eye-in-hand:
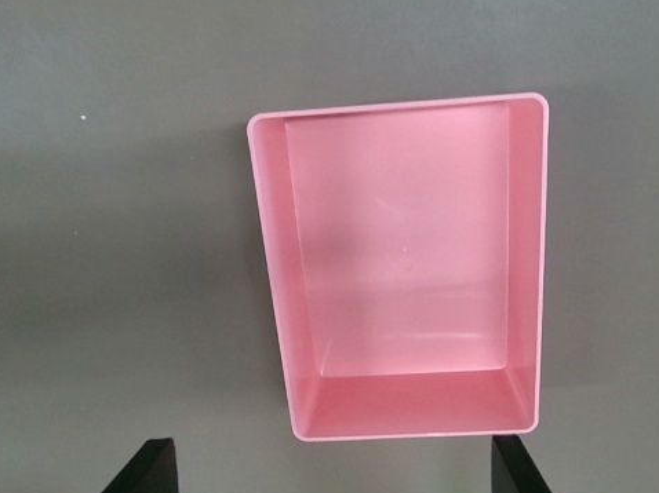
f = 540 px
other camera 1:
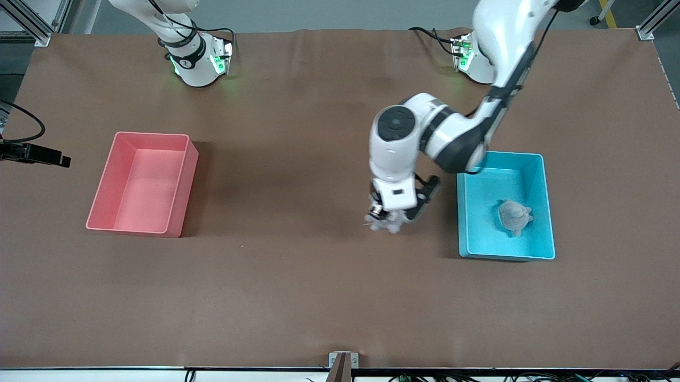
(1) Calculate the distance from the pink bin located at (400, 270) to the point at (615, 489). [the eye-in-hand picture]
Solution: about 0.401 m
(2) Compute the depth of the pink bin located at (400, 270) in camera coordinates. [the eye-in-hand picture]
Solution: about 0.569 m
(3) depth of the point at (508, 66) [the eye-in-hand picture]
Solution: about 0.488 m
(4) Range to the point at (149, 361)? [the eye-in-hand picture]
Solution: about 0.642 m
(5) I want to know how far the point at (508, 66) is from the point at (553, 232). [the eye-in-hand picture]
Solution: about 0.173 m
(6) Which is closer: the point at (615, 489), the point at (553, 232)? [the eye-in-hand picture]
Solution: the point at (553, 232)
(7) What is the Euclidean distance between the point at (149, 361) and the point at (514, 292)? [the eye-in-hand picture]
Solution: about 0.425 m
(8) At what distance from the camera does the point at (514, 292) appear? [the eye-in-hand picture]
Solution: about 0.538 m
